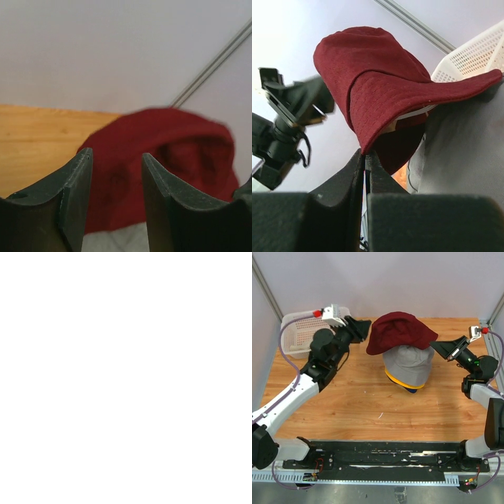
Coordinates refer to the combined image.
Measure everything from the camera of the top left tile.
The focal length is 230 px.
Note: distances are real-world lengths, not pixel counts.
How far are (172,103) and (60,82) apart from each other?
1.609 ft

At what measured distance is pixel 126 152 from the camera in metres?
0.19

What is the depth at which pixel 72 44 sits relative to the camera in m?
0.52

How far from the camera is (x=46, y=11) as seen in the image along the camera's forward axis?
1.434 feet

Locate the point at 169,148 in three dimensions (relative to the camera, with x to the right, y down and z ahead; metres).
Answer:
(0.044, 0.023, 0.235)

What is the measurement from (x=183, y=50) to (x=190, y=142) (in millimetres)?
544

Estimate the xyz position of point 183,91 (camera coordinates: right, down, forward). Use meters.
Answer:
(0.222, -0.133, 0.889)

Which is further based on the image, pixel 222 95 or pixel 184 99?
pixel 184 99

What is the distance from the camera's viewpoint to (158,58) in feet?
2.25

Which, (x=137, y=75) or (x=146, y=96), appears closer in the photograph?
(x=137, y=75)

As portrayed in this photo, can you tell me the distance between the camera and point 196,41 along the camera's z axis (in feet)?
2.27

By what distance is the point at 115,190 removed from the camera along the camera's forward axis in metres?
0.20

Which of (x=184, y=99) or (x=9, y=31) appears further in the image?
(x=184, y=99)

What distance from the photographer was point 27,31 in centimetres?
45.3

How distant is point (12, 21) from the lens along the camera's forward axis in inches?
16.78

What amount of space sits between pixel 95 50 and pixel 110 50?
0.04 m

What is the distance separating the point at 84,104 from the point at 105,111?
9.8 centimetres
